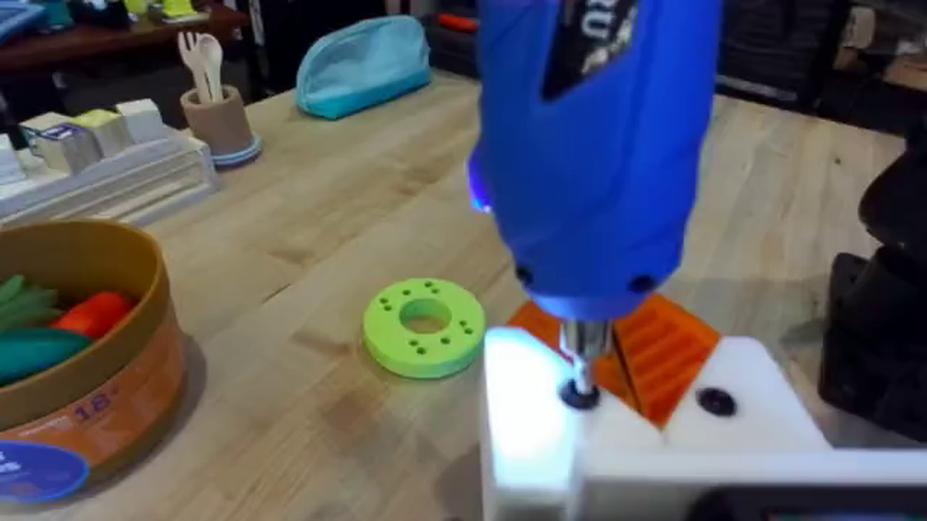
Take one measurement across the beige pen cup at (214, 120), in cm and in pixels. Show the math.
Real span ≈ 5.5 cm
Edges: (190, 127), (243, 113)
Span in pixels = √((243 − 190)² + (127 − 113)²) = 55 px
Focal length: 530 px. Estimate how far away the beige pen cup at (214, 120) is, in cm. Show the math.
Distance from the camera = focal length × real span ÷ span in pixels = 530 × 5.5 ÷ 55 = 53.0 cm
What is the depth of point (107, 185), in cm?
46.3
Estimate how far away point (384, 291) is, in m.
0.400
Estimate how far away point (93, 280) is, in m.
0.333
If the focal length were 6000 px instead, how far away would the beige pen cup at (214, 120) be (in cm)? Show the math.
Distance from the camera = focal length × real span ÷ span in pixels = 6000 × 5.5 ÷ 55 = 600.0 cm
